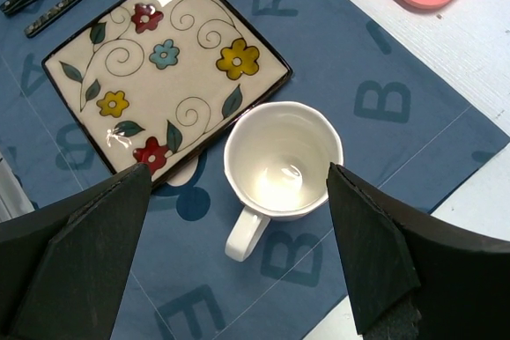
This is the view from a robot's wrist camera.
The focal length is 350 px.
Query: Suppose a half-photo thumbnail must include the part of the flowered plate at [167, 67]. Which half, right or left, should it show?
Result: left
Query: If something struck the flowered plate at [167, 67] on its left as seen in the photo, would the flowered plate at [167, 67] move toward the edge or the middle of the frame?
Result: the middle
